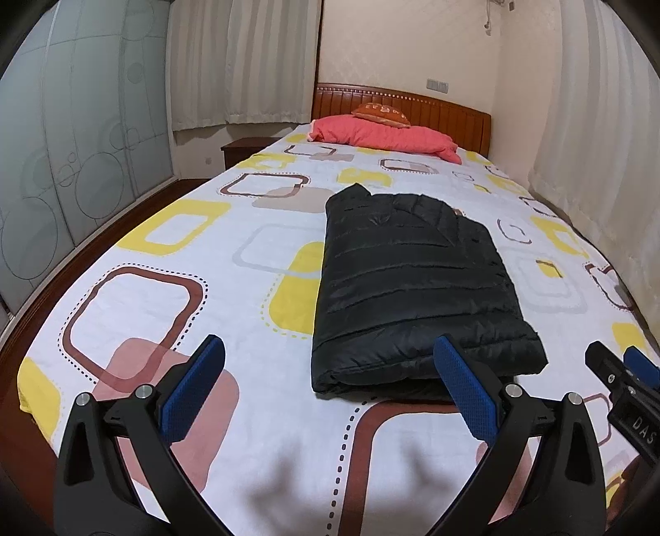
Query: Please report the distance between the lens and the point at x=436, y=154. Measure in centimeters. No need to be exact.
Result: 119 cm from the camera.
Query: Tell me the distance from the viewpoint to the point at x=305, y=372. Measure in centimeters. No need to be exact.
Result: I'd estimate 26 cm.
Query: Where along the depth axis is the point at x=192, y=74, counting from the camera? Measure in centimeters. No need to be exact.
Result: Around 136 cm.
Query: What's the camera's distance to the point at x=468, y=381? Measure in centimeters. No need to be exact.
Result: Looks like 8 cm.
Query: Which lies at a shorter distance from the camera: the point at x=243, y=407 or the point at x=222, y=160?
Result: Should be the point at x=243, y=407.
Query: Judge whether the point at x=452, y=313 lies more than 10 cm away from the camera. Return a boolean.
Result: true
